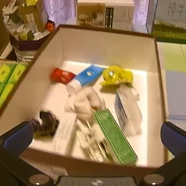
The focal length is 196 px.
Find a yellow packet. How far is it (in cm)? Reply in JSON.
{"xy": [116, 75], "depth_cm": 48.3}
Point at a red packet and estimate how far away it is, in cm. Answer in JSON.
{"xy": [62, 75], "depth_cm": 47.0}
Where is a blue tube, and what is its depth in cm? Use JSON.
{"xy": [85, 78], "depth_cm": 46.5}
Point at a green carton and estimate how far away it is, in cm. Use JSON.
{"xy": [115, 141], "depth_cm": 30.2}
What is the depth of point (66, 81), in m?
0.469
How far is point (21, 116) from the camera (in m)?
0.331
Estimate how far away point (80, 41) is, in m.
0.506
